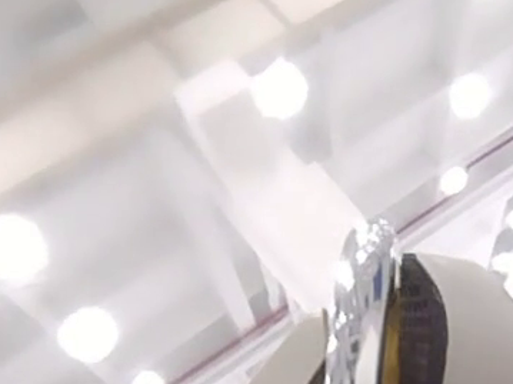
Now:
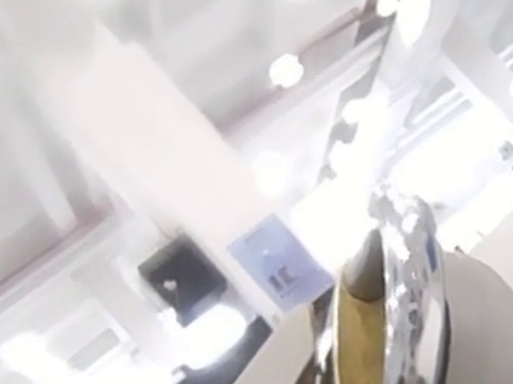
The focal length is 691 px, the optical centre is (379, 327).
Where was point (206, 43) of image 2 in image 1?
[380, 159]
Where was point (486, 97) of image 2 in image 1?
out of view
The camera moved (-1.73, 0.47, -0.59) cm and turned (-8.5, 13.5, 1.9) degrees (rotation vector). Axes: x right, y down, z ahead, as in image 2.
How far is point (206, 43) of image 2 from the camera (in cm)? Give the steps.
In image 1: (380, 159)
Lens distortion: small
With the camera's turn undone = (380, 159) rotated by (8.5, -13.5, -1.9) degrees = (202, 41)
Shift in x = 202 - 206 = -4 px, too small to triangulate
Depth by eye ≈ 439.9 cm
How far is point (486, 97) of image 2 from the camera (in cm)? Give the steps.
In image 1: out of view, so can't triangulate
Depth by eye ≈ 604.3 cm
